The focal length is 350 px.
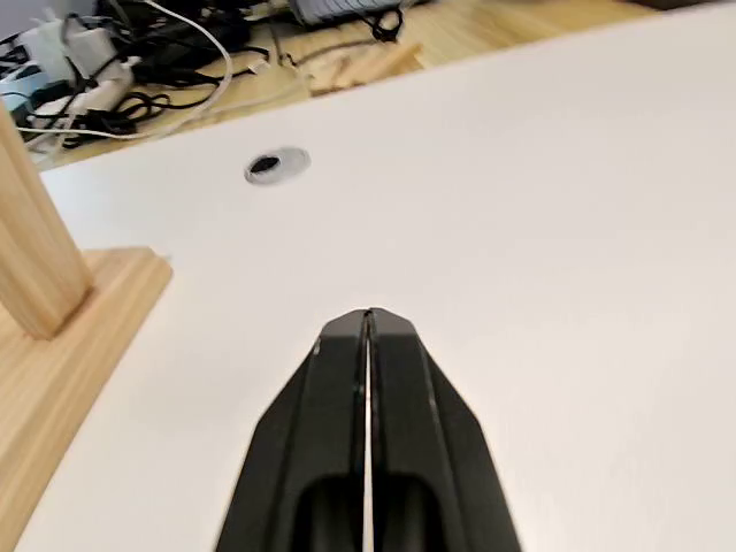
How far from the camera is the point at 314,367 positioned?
72 mm

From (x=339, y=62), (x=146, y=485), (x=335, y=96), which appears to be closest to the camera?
(x=146, y=485)

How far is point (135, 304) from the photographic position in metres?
0.206

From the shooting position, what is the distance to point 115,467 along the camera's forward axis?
0.155 meters

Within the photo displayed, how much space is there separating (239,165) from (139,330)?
0.177 meters

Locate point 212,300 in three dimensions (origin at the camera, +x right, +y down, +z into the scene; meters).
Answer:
(-0.094, 0.002, 0.210)

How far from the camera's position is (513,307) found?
16.7 cm

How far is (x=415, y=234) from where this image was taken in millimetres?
213

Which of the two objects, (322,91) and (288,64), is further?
(288,64)

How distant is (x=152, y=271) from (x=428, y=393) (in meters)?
0.213

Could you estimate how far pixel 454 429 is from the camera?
6.1cm

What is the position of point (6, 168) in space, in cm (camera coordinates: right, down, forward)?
(-16.6, -5.9, 15.7)

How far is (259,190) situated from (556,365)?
0.242 meters

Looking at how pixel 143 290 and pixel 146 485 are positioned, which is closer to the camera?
pixel 146 485

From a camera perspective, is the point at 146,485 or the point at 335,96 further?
the point at 335,96

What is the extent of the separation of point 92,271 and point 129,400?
0.088 m

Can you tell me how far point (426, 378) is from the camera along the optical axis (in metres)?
0.069

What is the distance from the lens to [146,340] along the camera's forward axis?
0.199 m

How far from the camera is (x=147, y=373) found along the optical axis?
0.606 feet

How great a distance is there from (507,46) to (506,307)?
0.373m

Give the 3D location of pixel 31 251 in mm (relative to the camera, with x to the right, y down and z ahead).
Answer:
(-164, -22, 169)

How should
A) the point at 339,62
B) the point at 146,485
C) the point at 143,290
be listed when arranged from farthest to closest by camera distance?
1. the point at 339,62
2. the point at 143,290
3. the point at 146,485

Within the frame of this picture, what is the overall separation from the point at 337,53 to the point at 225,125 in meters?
0.221
